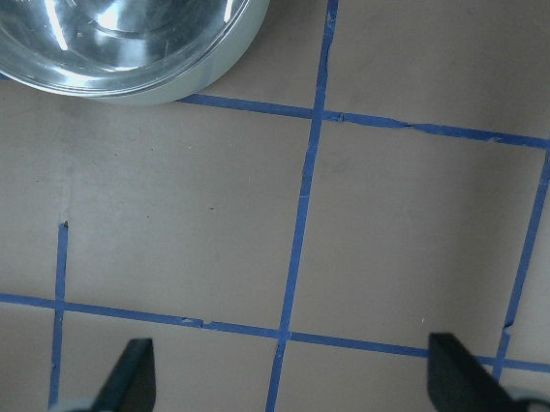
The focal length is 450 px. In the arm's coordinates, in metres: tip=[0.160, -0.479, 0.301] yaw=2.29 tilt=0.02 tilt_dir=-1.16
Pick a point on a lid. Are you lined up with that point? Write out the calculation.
Lid: pixel (71, 22)
Going straight down, the gripper lands at: (274, 208)
Offset right in the picture ~ -0.172 m
Offset up in the picture ~ 0.175 m
Picture right, in the arm's axes = (cos(yaw), sin(yaw)) = (cos(2.29), sin(2.29)) = (-0.659, 0.752)
Picture up, in the arm's axes = (-sin(yaw), cos(yaw)) = (-0.752, -0.659)
Move = offset right * picture right + offset up * picture up = -0.172 * (-0.659, 0.752) + 0.175 * (-0.752, -0.659) = (-0.018, -0.245) m
Target = tip + move = (0.160, -0.479) + (-0.018, -0.245) = (0.142, -0.724) m
Length of the move = sqrt((-0.018)**2 + (-0.245)**2) = 0.246 m
Lined up (within 0.02 m)? 0.246 >= 0.02, so no
